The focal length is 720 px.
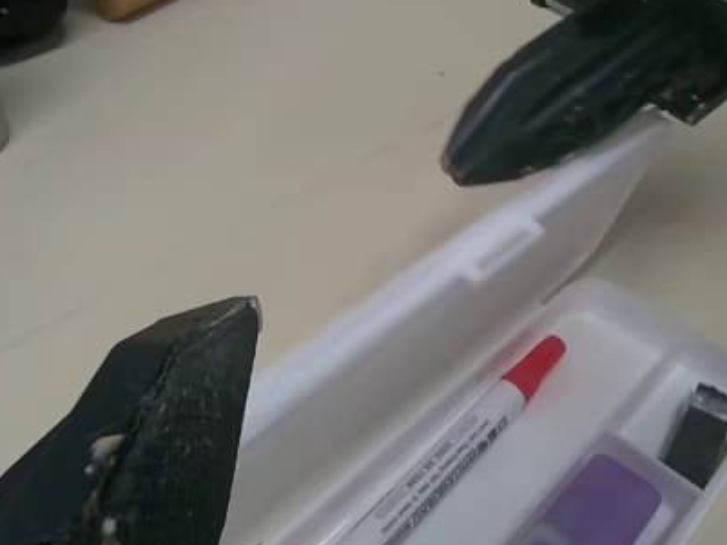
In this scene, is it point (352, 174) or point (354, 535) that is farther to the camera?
point (352, 174)

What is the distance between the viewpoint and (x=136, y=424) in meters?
0.068

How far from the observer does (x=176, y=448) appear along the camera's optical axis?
0.075 metres

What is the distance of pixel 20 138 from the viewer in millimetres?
426

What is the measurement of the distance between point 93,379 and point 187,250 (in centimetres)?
27.4

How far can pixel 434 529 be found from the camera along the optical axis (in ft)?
0.768

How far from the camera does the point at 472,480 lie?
24.5 cm

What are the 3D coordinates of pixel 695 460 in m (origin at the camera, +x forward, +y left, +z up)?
(0.242, -0.117, -0.067)

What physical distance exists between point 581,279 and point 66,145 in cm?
29.4

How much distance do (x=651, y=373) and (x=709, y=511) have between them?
60 mm

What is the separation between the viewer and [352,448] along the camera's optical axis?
9.80 inches

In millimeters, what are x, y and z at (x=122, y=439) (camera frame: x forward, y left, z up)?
(67, 21, -15)

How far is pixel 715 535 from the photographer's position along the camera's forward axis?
0.227m

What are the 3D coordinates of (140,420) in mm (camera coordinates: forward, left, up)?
(69, 20, -14)

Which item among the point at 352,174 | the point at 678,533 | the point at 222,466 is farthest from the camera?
the point at 352,174

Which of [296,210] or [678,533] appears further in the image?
[296,210]

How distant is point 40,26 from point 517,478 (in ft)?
1.449

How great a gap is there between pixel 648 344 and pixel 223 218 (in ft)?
0.681

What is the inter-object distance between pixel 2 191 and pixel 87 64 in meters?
0.145

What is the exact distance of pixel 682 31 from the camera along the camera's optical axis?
0.642ft

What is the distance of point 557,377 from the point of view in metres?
0.276

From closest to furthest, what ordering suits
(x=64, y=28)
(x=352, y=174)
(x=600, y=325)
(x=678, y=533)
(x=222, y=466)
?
(x=222, y=466) → (x=678, y=533) → (x=600, y=325) → (x=352, y=174) → (x=64, y=28)
